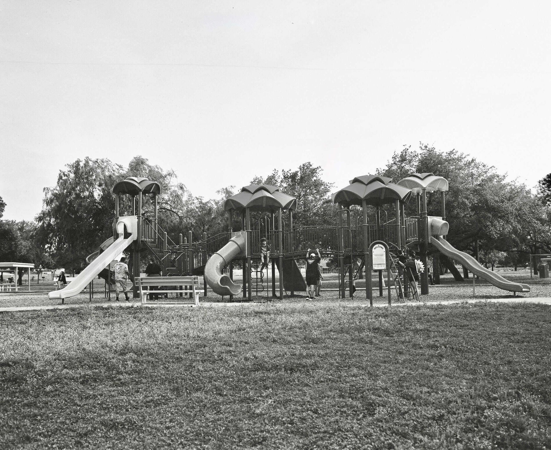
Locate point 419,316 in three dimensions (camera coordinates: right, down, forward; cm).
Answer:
(302, 191, 1084)

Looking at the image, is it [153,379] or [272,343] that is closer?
[153,379]

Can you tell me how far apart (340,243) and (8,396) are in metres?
13.7

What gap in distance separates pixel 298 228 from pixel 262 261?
70.4 inches

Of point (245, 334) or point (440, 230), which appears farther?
point (440, 230)

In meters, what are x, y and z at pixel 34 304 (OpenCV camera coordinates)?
(-7.71, 2.53, 16.56)

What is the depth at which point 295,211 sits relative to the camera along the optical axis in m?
35.7

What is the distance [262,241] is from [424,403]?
43.0ft

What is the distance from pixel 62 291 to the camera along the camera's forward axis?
15617mm

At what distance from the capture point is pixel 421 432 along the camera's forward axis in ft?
16.6

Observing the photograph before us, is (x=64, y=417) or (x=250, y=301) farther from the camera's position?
(x=250, y=301)

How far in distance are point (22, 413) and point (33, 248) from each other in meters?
45.0

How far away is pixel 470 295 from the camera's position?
18328 millimetres

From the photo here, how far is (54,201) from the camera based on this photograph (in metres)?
34.9

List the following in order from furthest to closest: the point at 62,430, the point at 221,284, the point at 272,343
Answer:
the point at 221,284 > the point at 272,343 > the point at 62,430

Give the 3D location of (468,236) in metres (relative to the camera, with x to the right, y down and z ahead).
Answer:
(11.95, 0.71, 32.00)

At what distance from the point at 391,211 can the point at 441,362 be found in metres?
27.9

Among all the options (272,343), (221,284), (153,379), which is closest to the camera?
(153,379)

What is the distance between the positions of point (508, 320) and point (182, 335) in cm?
633

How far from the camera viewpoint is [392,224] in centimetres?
2097

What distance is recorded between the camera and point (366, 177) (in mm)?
19641

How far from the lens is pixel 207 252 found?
20281mm

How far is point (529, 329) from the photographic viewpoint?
363 inches
